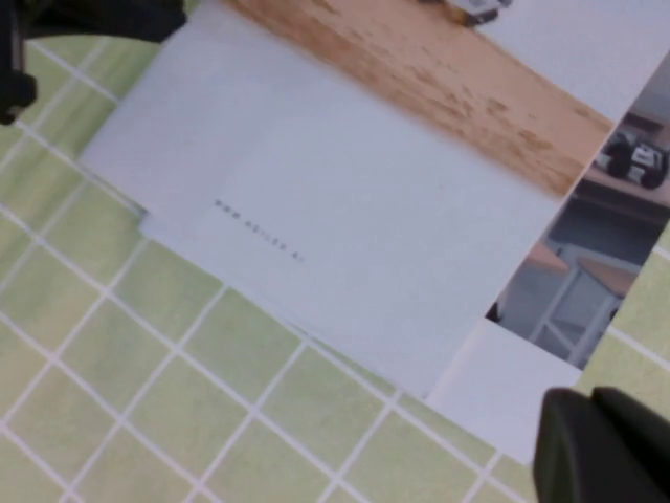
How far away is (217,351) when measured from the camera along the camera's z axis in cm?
29.8

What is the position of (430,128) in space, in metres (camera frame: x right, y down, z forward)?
(0.046, -0.065, 0.301)

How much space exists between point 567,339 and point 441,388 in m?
0.06

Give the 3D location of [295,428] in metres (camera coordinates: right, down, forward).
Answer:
(-0.017, 0.073, 0.286)

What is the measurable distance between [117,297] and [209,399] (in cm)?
6.9

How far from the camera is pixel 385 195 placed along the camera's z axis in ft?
0.98

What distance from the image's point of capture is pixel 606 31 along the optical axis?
0.980 feet

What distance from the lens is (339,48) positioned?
31.9 cm

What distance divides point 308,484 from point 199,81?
20.5 cm

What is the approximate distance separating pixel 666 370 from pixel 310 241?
0.532 ft

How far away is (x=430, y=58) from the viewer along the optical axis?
31.0 cm

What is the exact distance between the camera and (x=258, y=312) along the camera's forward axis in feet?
0.98

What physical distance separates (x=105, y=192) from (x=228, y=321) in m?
0.10

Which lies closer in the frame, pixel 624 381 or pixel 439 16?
pixel 624 381

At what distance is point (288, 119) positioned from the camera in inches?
12.39

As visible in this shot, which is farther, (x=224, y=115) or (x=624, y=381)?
(x=224, y=115)

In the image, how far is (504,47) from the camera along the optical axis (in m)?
0.30

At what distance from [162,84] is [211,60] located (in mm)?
29

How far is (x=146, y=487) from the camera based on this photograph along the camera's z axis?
293 mm

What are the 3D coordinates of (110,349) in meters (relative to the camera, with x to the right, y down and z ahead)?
(-0.107, 0.041, 0.307)
